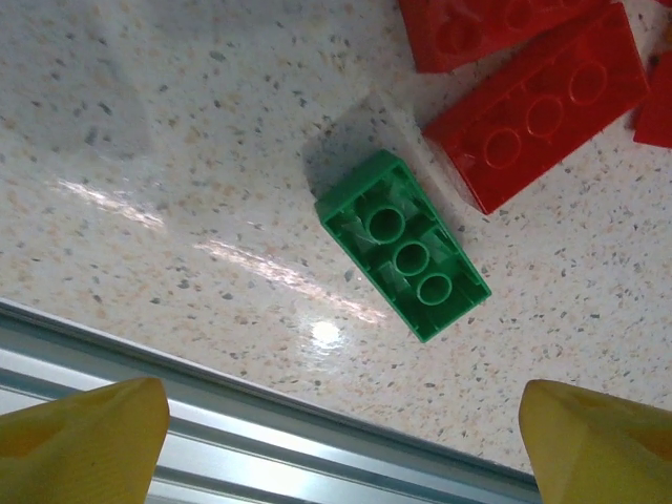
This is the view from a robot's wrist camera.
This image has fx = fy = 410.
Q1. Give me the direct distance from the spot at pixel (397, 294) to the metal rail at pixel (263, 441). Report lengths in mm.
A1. about 100 millimeters

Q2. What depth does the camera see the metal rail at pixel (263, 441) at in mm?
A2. about 186 millimeters

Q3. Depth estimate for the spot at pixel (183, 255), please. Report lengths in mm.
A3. about 146 millimeters

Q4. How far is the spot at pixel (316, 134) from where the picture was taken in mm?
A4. about 138 millimeters

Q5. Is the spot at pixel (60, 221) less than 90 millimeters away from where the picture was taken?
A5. no

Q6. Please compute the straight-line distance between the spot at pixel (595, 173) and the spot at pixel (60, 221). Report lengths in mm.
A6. about 198 millimeters

